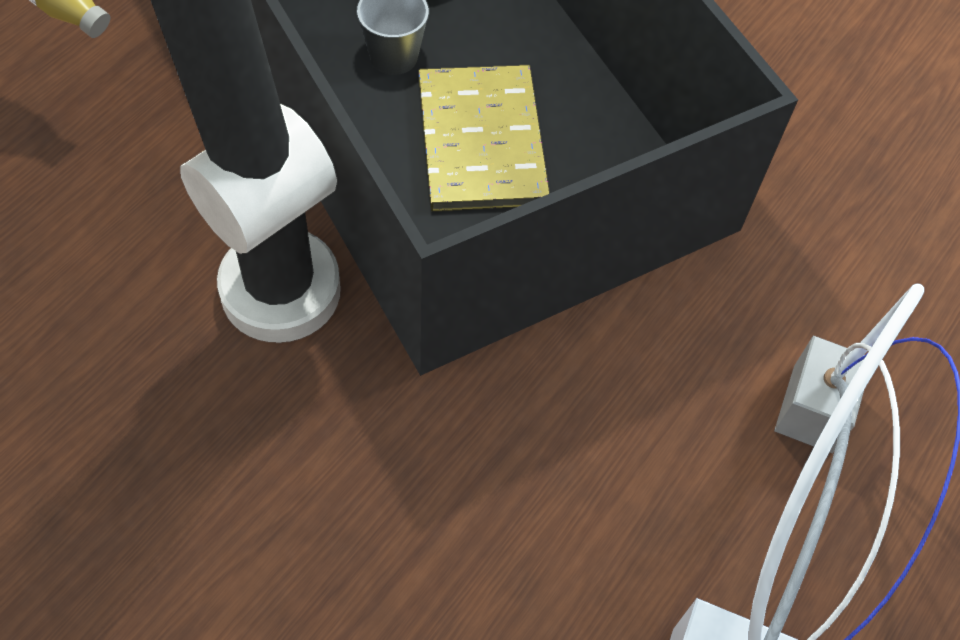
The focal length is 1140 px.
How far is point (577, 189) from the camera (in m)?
1.02
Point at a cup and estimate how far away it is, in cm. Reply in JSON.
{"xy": [393, 21], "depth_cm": 136.2}
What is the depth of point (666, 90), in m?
1.28
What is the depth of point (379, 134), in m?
1.31
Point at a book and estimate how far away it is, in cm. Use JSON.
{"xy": [481, 138], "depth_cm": 129.5}
